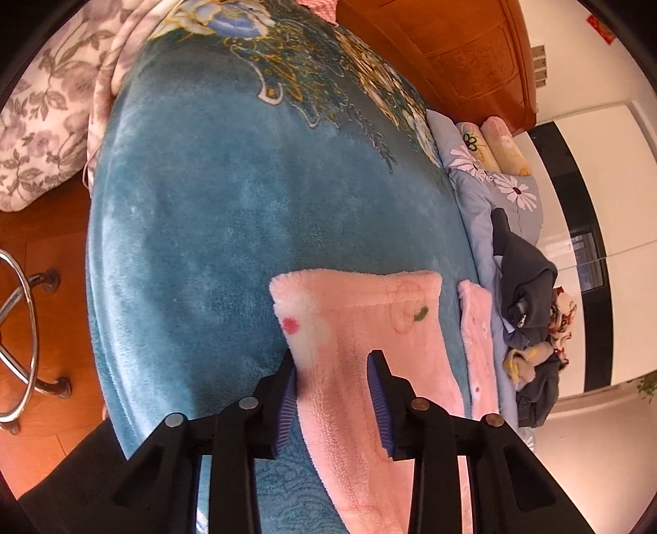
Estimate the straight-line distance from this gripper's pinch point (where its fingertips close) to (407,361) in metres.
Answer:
0.07

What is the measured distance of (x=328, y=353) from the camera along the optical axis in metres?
0.11

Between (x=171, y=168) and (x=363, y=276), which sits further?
(x=363, y=276)

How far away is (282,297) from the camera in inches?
4.21

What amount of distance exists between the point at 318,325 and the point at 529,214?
45.07 inches

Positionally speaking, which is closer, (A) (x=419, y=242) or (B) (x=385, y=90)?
(A) (x=419, y=242)

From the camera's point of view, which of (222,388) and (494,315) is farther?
(494,315)

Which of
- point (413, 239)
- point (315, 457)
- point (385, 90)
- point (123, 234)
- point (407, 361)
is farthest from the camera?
point (385, 90)

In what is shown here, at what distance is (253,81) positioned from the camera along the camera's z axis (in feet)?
0.43

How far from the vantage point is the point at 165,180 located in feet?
0.29

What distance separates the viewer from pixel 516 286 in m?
0.42

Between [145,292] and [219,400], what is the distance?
5.3 cm

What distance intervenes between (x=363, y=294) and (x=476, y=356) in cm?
28.8

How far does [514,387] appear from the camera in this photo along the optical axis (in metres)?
0.49

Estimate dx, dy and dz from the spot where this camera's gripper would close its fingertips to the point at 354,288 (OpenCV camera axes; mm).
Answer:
(12, -34, 7)

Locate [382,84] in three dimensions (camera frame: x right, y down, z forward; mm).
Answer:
(106, -429, 397)

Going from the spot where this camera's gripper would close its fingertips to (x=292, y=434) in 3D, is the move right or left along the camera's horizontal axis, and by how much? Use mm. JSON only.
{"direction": "left", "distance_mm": 20}

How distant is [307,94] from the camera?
176 mm

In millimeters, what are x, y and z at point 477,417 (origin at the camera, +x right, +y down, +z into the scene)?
(222, 199, 301)

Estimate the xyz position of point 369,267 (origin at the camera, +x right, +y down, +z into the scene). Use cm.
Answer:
(2.7, -1.5, 18.2)

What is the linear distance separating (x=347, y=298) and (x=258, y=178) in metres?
0.08

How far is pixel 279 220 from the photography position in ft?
0.42

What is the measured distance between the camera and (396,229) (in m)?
0.23

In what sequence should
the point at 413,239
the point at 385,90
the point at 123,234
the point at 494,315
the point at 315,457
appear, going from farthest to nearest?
the point at 494,315, the point at 385,90, the point at 413,239, the point at 315,457, the point at 123,234

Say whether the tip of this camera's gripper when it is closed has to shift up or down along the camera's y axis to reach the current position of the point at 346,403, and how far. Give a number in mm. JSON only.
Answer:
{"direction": "down", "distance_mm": 23}

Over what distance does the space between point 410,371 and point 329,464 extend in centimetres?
9.6

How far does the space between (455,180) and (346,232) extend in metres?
0.51
